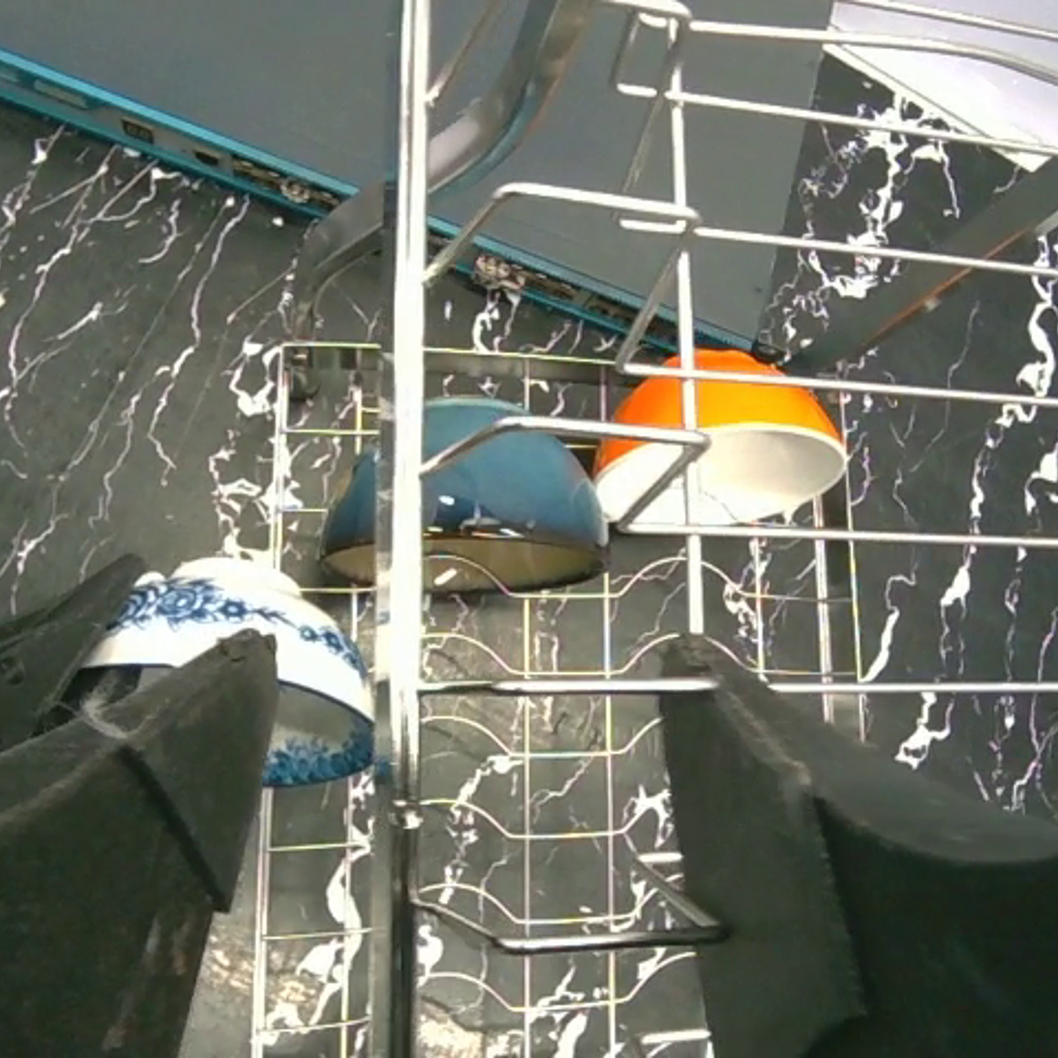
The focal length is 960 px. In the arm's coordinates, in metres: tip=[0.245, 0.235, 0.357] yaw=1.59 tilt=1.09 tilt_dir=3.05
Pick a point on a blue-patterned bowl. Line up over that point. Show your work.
Blue-patterned bowl: at (512, 505)
Going straight down, the gripper lands at: (375, 698)
Offset right in the image ~ 0.050 m
Offset up in the image ~ 0.073 m
Image right, in the arm's axes = (cos(yaw), sin(yaw)) = (cos(1.59), sin(1.59)) = (-0.019, 1.000)
Image up, in the arm's axes = (-sin(yaw), cos(yaw)) = (-1.000, -0.019)
Move = offset right * image right + offset up * image up = 0.050 * (-0.019, 1.000) + 0.073 * (-1.000, -0.019) = (-0.074, 0.049) m
Target = tip + move = (0.245, 0.235) + (-0.074, 0.049) = (0.171, 0.284) m
Length of the move = sqrt((-0.074)**2 + 0.049**2) = 0.089 m
Lined up already (within 0.02 m)? 0.089 >= 0.02, so no
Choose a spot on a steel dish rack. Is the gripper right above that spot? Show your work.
Steel dish rack: at (545, 715)
Going straight down, the gripper lands at: (375, 698)
Offset right in the image ~ 0.101 m
Offset up in the image ~ -0.002 m
Image right, in the arm's axes = (cos(yaw), sin(yaw)) = (cos(1.59), sin(1.59)) = (-0.019, 1.000)
Image up, in the arm's axes = (-sin(yaw), cos(yaw)) = (-1.000, -0.019)
Move = offset right * image right + offset up * image up = 0.101 * (-0.019, 1.000) + (-0.002) * (-1.000, -0.019) = (0.000, 0.101) m
Target = tip + move = (0.245, 0.235) + (0.000, 0.101) = (0.245, 0.336) m
Length of the move = sqrt(0.000**2 + 0.101**2) = 0.101 m
Lined up (within 0.02 m)? 0.101 >= 0.02, so no
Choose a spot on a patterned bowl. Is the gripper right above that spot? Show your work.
Patterned bowl: at (225, 596)
Going straight down, the gripper lands at: (375, 698)
Offset right in the image ~ -0.049 m
Offset up in the image ~ 0.031 m
Image right, in the arm's axes = (cos(yaw), sin(yaw)) = (cos(1.59), sin(1.59)) = (-0.019, 1.000)
Image up, in the arm's axes = (-sin(yaw), cos(yaw)) = (-1.000, -0.019)
Move = offset right * image right + offset up * image up = -0.049 * (-0.019, 1.000) + 0.031 * (-1.000, -0.019) = (-0.030, -0.050) m
Target = tip + move = (0.245, 0.235) + (-0.030, -0.050) = (0.215, 0.185) m
Length of the move = sqrt((-0.030)**2 + (-0.050)**2) = 0.058 m
Lined up (within 0.02 m)? 0.058 >= 0.02, so no
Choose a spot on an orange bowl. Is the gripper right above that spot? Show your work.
Orange bowl: at (772, 463)
Going straight down, the gripper lands at: (375, 698)
Offset right in the image ~ 0.200 m
Offset up in the image ~ 0.119 m
Image right, in the arm's axes = (cos(yaw), sin(yaw)) = (cos(1.59), sin(1.59)) = (-0.019, 1.000)
Image up, in the arm's axes = (-sin(yaw), cos(yaw)) = (-1.000, -0.019)
Move = offset right * image right + offset up * image up = 0.200 * (-0.019, 1.000) + 0.119 * (-1.000, -0.019) = (-0.123, 0.198) m
Target = tip + move = (0.245, 0.235) + (-0.123, 0.198) = (0.122, 0.433) m
Length of the move = sqrt((-0.123)**2 + 0.198**2) = 0.233 m
Lined up (within 0.02 m)? 0.233 >= 0.02, so no
